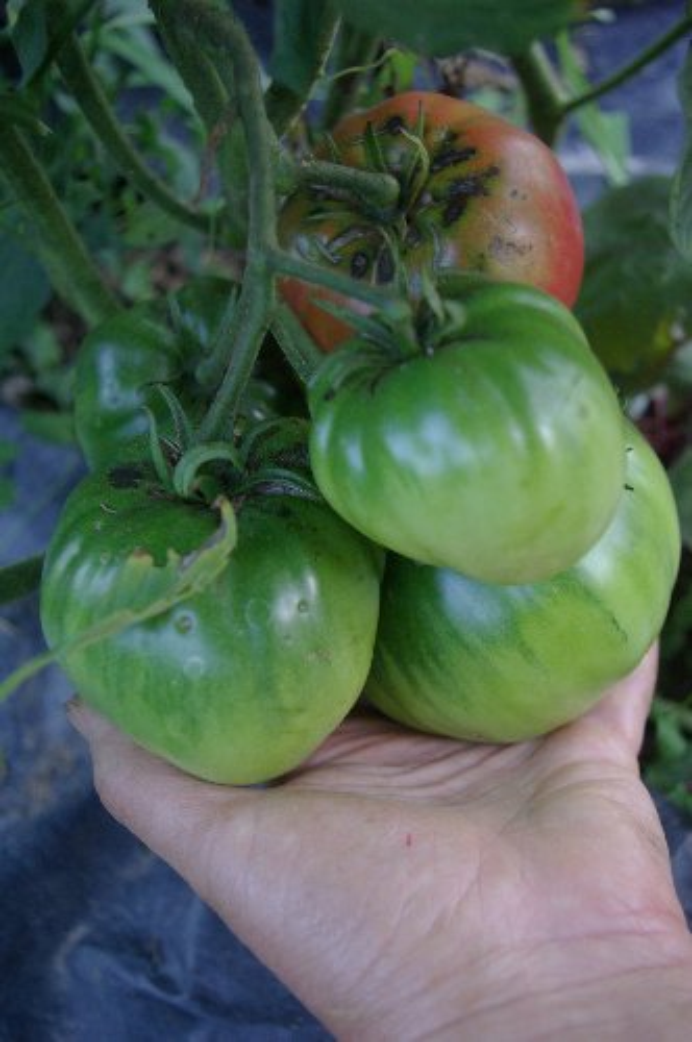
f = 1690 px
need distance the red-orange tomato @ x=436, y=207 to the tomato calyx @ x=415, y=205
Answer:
About 7 mm
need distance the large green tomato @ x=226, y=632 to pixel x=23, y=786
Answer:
About 238 mm
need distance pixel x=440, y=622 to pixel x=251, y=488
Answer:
About 61 mm
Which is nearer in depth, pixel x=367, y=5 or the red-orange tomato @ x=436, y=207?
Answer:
Pixel x=367, y=5
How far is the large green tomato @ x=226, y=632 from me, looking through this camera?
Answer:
About 403 mm
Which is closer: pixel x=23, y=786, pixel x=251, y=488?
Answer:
Pixel x=251, y=488
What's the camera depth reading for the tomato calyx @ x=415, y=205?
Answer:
About 462 mm
